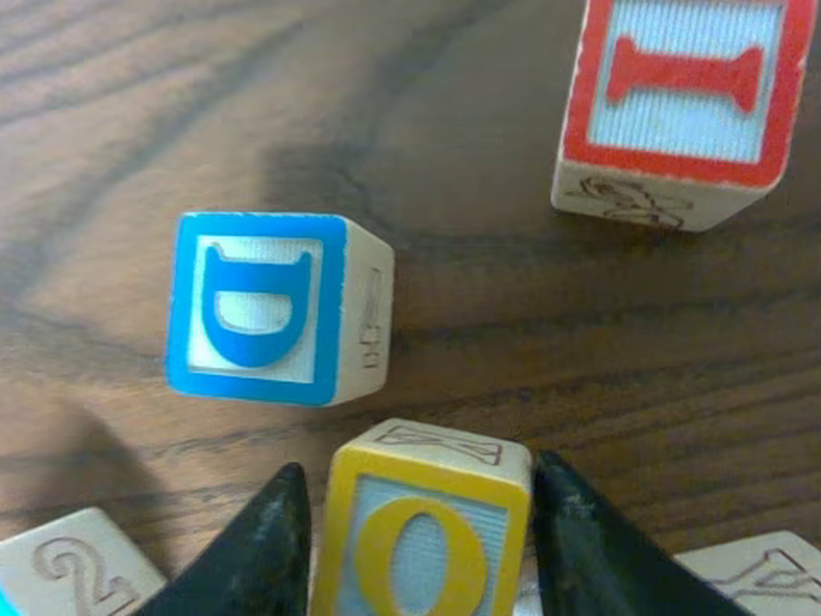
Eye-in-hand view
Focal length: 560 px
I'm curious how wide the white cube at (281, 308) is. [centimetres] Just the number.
4.0

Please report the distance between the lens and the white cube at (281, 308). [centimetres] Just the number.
8.8

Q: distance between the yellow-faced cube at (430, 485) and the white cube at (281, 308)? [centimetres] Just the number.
3.5

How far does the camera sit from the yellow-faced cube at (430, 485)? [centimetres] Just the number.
7.7

